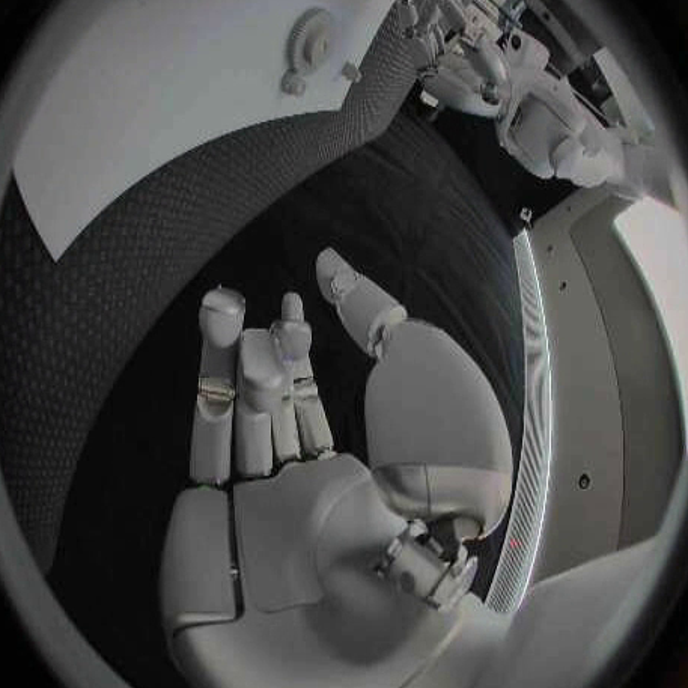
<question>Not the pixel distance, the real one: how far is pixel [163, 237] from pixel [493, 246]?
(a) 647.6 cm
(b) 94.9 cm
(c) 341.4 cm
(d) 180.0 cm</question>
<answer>d</answer>
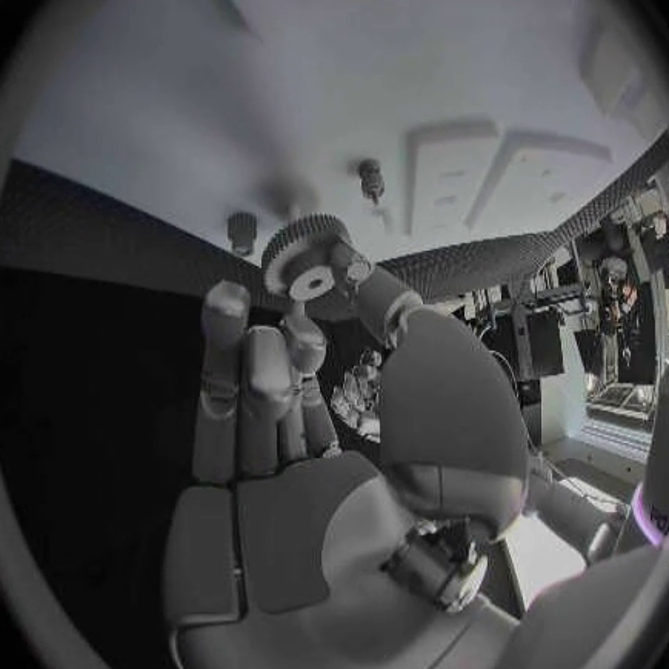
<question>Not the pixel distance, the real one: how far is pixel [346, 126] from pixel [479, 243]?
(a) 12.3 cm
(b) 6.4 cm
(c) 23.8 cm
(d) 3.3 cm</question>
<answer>c</answer>
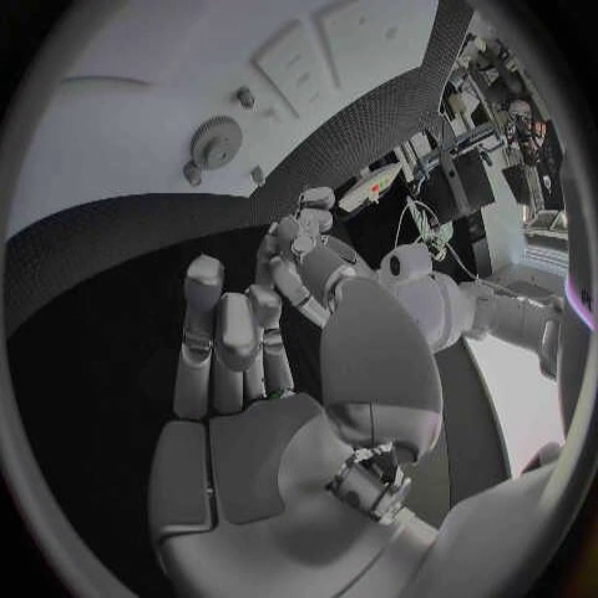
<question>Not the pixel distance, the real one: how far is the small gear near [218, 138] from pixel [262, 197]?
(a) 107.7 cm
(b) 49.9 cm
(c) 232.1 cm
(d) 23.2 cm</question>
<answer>d</answer>
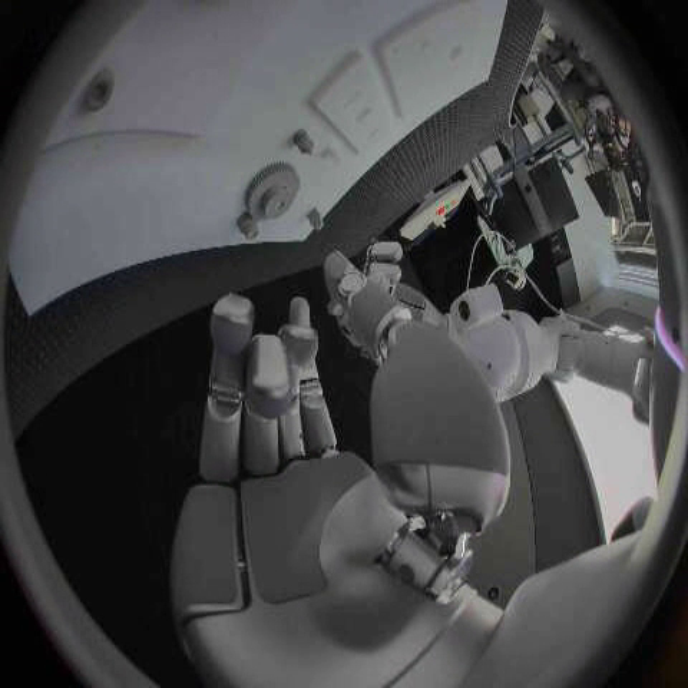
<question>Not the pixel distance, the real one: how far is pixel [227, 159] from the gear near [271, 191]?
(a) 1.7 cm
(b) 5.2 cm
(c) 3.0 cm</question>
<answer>b</answer>
